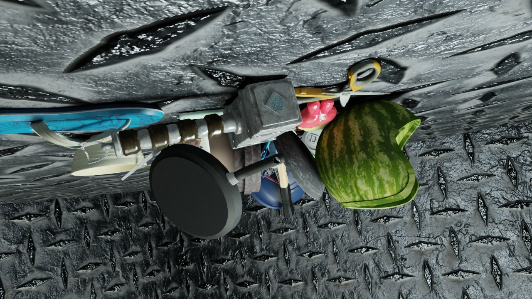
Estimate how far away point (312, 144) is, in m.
1.150
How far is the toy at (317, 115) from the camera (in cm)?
82.6
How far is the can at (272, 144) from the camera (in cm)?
114.0
